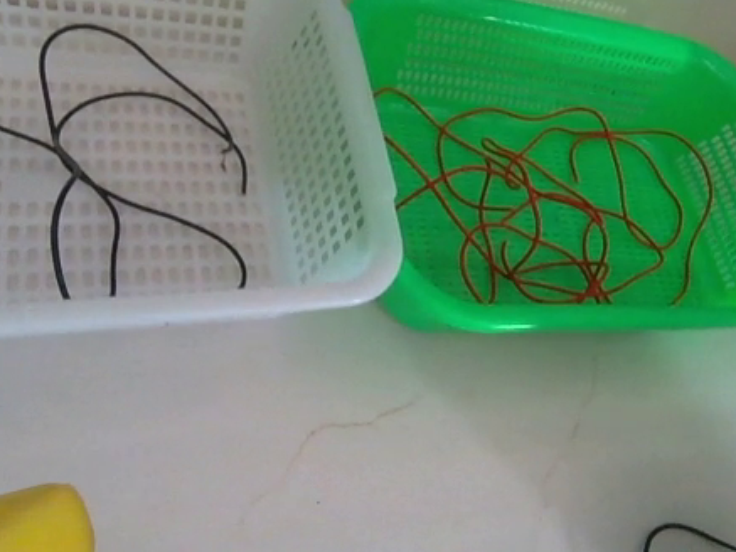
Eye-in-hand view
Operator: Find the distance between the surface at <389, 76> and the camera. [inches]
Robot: 20.1 in
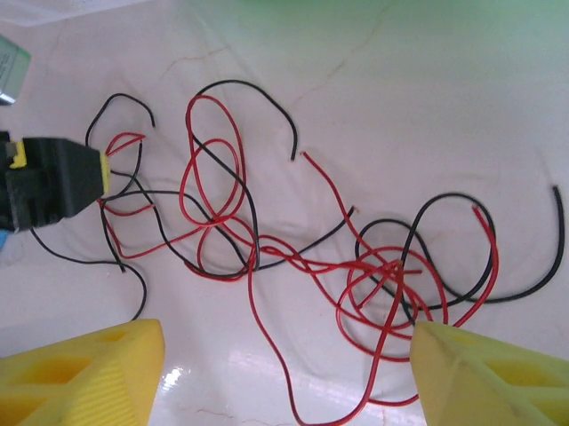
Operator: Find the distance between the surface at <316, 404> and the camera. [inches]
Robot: 11.2 in
